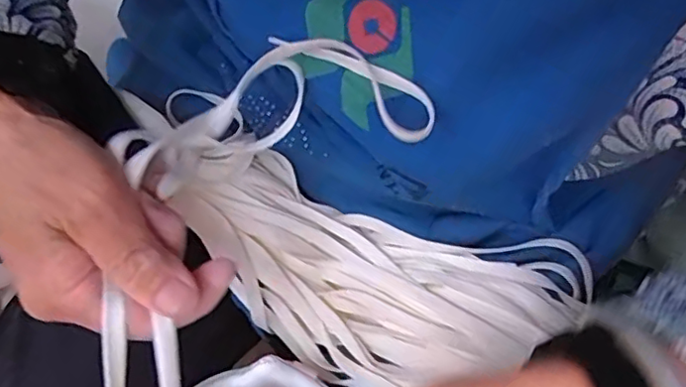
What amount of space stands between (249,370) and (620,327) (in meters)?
0.191

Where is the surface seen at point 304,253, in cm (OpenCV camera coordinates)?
(-2.3, 3.6, 35.5)

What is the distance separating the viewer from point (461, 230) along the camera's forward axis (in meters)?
0.361

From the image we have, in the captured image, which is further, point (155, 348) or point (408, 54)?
point (408, 54)

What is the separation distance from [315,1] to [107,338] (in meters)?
0.183

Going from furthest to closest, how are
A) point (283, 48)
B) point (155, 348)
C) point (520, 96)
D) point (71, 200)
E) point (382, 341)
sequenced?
point (382, 341) → point (283, 48) → point (520, 96) → point (155, 348) → point (71, 200)

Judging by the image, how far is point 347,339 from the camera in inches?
13.39

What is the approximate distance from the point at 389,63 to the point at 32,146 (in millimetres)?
162

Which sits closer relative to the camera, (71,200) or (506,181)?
(71,200)

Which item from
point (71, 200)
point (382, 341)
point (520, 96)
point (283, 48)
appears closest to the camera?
point (71, 200)

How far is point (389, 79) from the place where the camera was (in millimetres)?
283

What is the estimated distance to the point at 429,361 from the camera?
0.322 m

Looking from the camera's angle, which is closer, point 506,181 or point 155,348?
point 155,348

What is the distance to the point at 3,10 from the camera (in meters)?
0.243

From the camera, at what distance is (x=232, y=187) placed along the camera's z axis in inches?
13.18

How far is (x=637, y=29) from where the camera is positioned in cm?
23.1

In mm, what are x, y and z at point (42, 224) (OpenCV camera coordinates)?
(-110, 11, 214)

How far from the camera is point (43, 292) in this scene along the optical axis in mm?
219

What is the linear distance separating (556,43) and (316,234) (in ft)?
0.577

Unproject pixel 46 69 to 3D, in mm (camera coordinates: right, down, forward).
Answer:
(-125, -52, 246)

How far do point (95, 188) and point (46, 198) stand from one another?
0.017 meters

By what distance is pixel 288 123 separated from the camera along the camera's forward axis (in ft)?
1.025

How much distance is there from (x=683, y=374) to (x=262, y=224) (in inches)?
8.45
